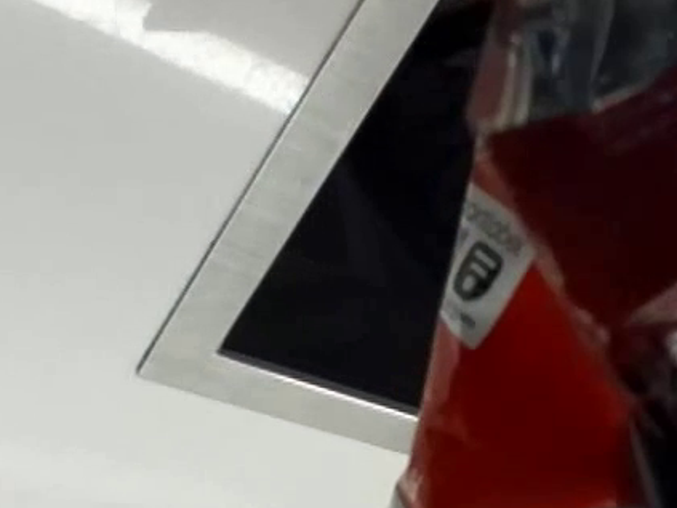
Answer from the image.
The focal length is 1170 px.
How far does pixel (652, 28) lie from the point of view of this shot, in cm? Pixel (652, 28) sits 14.4 cm from the camera.
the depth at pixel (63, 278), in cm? The estimated depth of pixel (63, 278) from the camera is 33.1 cm.
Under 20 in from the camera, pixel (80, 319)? Yes.
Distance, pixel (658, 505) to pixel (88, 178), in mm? The segment joining pixel (658, 505) and pixel (88, 178) has a length of 211 mm.
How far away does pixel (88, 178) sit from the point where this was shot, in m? The camera sees pixel (88, 178) at a depth of 0.314 m.
